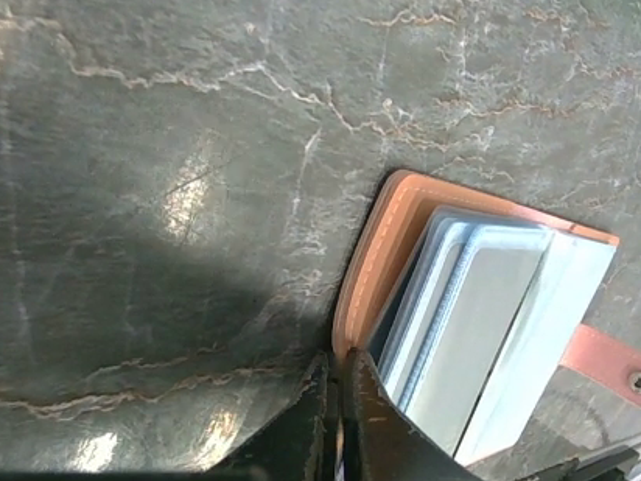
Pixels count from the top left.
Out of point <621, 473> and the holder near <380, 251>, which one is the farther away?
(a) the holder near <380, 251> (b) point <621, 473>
(b)

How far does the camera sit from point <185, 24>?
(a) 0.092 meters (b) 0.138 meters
(a)

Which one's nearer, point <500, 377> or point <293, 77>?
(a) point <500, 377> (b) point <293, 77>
(b)

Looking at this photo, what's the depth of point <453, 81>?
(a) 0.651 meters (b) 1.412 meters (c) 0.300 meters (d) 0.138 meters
(d)

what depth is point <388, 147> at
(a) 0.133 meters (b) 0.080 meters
(a)

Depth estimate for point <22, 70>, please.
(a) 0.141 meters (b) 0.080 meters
(b)

